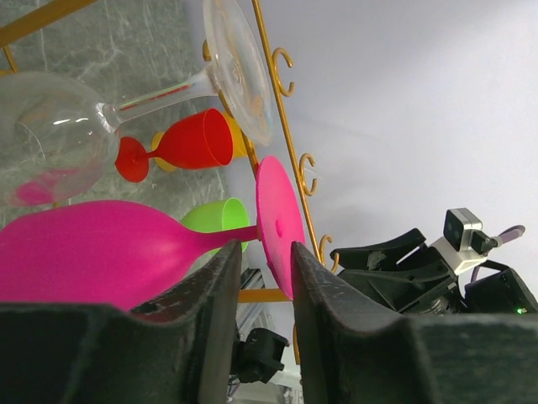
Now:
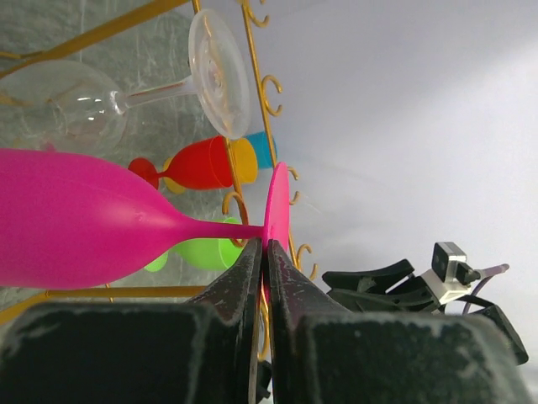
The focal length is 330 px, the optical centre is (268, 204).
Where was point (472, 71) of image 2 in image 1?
[482, 15]
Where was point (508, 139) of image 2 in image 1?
[517, 90]
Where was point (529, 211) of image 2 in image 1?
[535, 166]
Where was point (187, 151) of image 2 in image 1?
[178, 128]
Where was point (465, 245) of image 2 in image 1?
[468, 204]
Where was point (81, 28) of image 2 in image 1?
out of view
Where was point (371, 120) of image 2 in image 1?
[370, 77]
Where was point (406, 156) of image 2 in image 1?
[409, 115]
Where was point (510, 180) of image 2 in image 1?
[517, 135]
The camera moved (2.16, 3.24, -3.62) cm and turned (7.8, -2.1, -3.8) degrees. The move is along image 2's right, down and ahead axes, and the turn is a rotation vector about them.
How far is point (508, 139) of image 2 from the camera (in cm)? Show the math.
Same point in image 1: (517, 90)
Lens distortion: small
Without the rotation = (517, 90) rotated by (-7.8, 2.1, 3.8) degrees = (533, 153)
Shift in x = 533 - 508 = 25 px
Pixels from centre = 533 - 268 = 265 px
Depth = (focal length · move right - pixels from centre · move ahead) / shift = (330 · 2.16 - 265 · (-3.62)) / 25 = (712.8 - (-959.3)) / 25 = 1672.1 / 25 = 66.9 cm
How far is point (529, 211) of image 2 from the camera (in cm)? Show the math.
Same point in image 1: (535, 166)
Lens distortion: small
Without the rotation = (535, 166) rotated by (-7.8, 2.1, 3.8) degrees = (555, 229)
Shift in x = 555 - 529 = 26 px
Pixels from centre = 555 - 268 = 287 px
Depth = (focal length · move right - pixels from centre · move ahead) / shift = (330 · 2.16 - 287 · (-3.62)) / 26 = (712.8 - (-1038.94)) / 26 = 1751.74 / 26 = 67.4 cm
